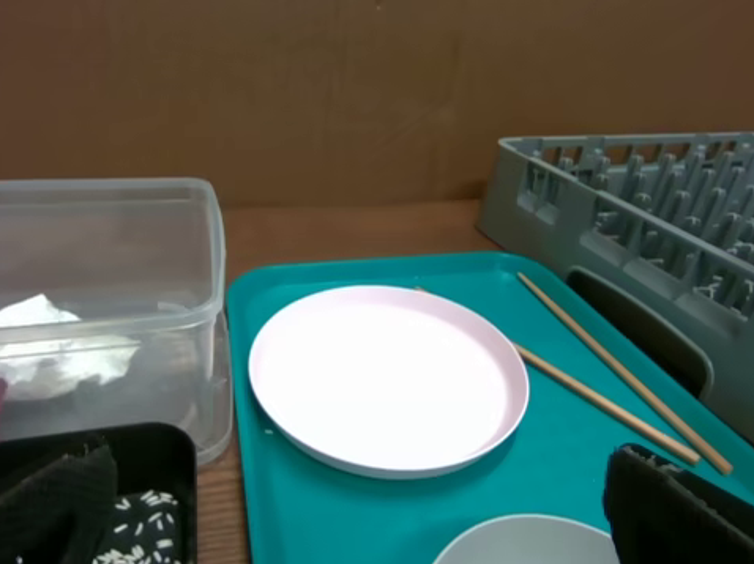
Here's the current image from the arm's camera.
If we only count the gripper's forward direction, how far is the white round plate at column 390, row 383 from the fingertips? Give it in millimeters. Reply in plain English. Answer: Moving straight along its axis, the tool tip reaches the level of the white round plate at column 390, row 383 after 219 millimeters.
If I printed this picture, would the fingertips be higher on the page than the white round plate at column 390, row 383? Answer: No.
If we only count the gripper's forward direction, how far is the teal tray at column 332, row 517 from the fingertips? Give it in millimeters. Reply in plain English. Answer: Moving straight along its axis, the tool tip reaches the level of the teal tray at column 332, row 517 after 116 millimeters.
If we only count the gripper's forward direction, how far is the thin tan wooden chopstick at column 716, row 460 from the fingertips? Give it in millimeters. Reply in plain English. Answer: Moving straight along its axis, the tool tip reaches the level of the thin tan wooden chopstick at column 716, row 460 after 167 millimeters.
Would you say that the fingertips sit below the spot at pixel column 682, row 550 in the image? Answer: No.
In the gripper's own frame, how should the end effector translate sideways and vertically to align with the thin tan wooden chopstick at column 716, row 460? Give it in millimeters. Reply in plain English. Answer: To center the thin tan wooden chopstick at column 716, row 460 on the tool axis, the gripper moves 223 millimeters right and 168 millimeters down.
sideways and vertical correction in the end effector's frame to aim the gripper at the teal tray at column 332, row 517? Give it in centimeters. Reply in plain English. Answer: To center the teal tray at column 332, row 517 on the tool axis, the gripper moves 1.6 centimeters left and 15.7 centimeters down.
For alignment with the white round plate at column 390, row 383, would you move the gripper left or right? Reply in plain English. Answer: With the gripper as reference, the white round plate at column 390, row 383 sits to the right.
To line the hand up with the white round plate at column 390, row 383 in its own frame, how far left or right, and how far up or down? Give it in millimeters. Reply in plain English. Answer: To line the gripper up with the white round plate at column 390, row 383 in its own frame, it should move 19 millimeters right and 147 millimeters down.
